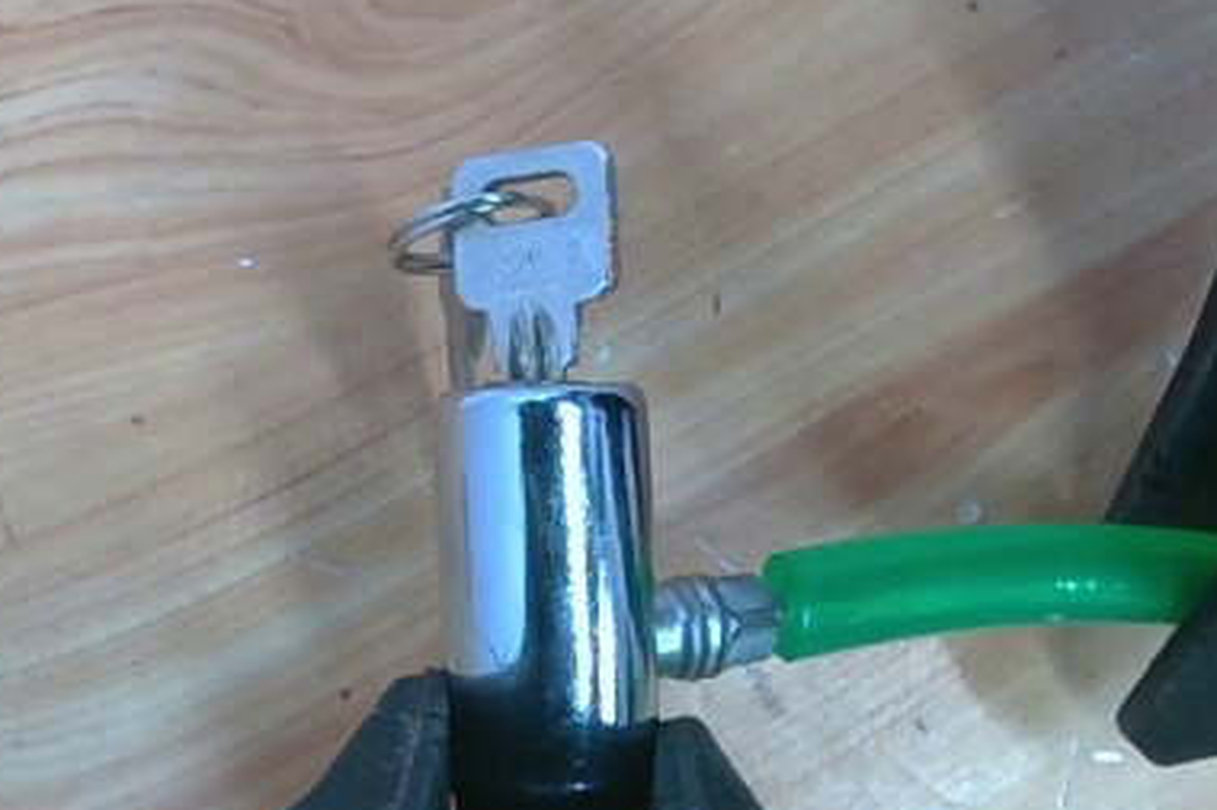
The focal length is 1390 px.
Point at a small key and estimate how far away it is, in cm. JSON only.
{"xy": [536, 264], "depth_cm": 13.7}
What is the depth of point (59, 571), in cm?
17.8
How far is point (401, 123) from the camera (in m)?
0.19
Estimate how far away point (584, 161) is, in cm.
14.4
